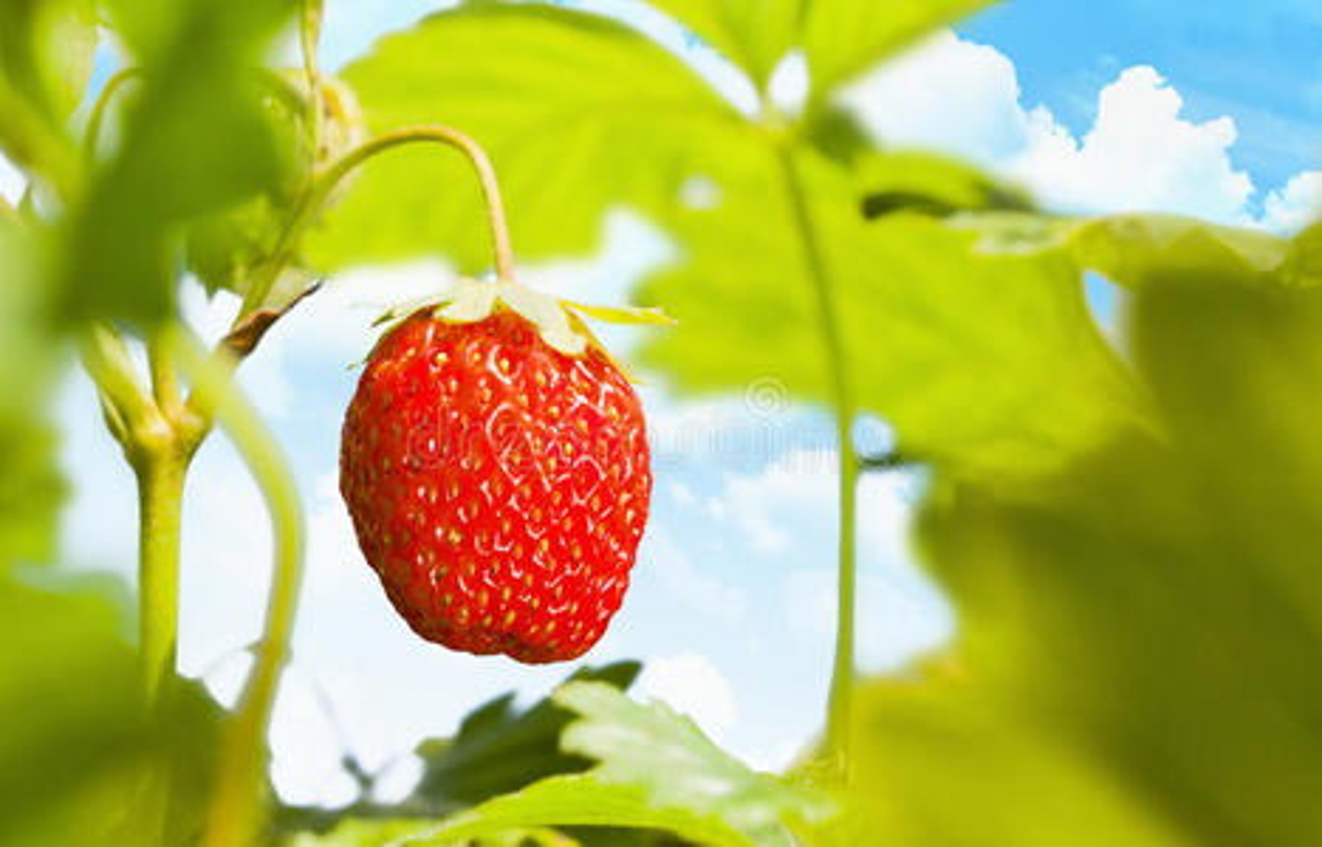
Prompt: What's the camera depth reading for the blurred leaf at 896,326?
Response: Roughly 10.6 in from the viewpoint.

Prompt: Could you check which is nearer to the camera, point 402,238 or point 990,577?
Response: Pretty sure it's point 990,577.

Prompt: How far into the scene is point 1258,656, counting from the camera?
Response: Approximately 4.4 in.

Prompt: Compute the depth of point 600,413 in camera coordinates.
Response: Estimated at 12.0 in.

Prompt: How distant is point 402,238 from point 600,413?
Response: That's roughly 2.6 in.

